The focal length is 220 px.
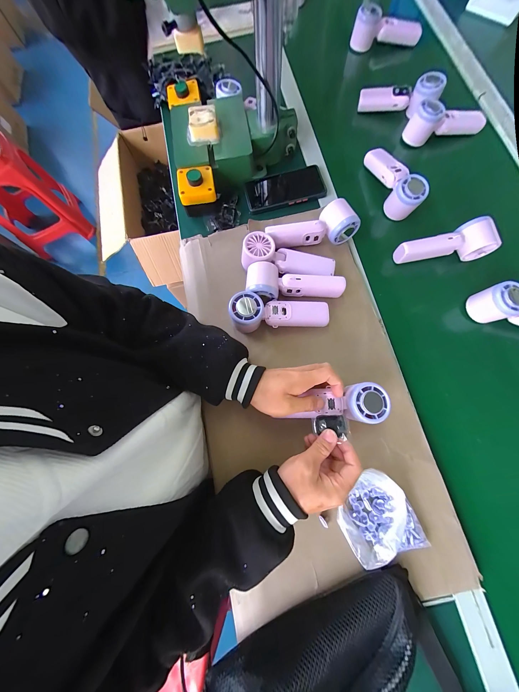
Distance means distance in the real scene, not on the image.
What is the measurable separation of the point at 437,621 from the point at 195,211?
0.758 metres

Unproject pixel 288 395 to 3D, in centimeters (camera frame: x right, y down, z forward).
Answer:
(3.8, 6.5, 29.1)

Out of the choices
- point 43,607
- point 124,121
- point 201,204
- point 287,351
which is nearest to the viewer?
point 43,607

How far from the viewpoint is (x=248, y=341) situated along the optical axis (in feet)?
1.281

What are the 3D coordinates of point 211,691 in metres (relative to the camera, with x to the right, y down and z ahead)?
(-0.060, 0.431, 0.276)

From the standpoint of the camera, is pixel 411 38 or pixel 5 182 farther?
pixel 5 182

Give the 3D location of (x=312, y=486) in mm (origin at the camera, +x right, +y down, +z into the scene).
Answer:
(61, 162, 254)

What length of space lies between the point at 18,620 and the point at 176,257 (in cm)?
78.0

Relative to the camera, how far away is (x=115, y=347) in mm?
255

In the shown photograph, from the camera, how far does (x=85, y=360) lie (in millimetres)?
217

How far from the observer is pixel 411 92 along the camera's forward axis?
18.81 inches

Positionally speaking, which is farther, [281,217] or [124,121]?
[124,121]

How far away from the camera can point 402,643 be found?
256mm

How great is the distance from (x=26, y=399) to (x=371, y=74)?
103.8 cm

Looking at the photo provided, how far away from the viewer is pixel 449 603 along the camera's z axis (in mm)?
305

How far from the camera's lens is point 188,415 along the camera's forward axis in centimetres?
32.1

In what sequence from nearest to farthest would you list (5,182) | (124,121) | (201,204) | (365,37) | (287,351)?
1. (287,351)
2. (201,204)
3. (365,37)
4. (124,121)
5. (5,182)

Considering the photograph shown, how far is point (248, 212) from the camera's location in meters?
0.451

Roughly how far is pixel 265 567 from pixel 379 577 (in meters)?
0.162

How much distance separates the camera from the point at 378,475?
309 millimetres

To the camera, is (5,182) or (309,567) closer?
(309,567)

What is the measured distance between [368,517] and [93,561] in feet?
1.089

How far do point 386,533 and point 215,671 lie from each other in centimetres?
28.4
